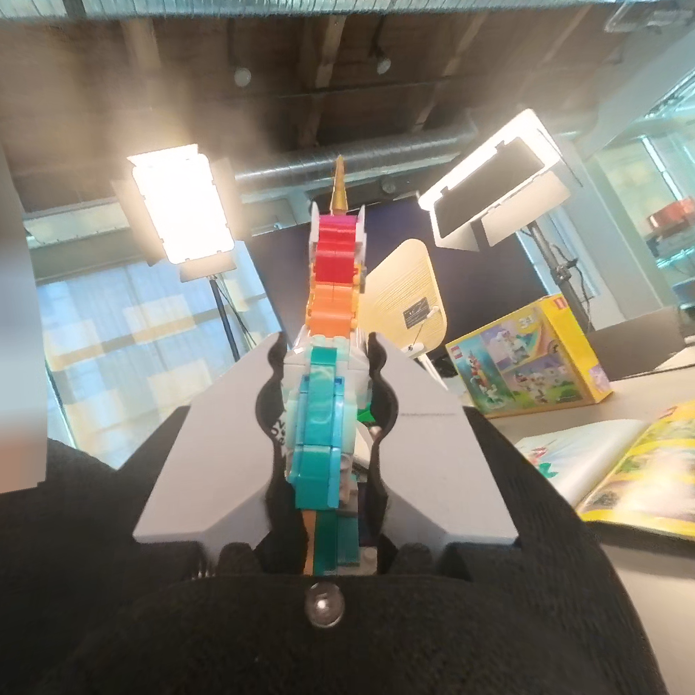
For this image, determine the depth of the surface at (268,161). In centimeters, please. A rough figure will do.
The surface at (268,161) sits about 275 cm away.
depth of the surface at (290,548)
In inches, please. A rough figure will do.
Looks like 4 in.
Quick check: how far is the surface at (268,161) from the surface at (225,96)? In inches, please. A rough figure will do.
Approximately 22 in.
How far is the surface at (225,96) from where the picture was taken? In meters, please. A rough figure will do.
The depth is 2.70 m.
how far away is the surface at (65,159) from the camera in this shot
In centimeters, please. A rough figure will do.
Estimated at 218 cm.
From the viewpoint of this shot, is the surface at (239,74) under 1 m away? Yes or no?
No
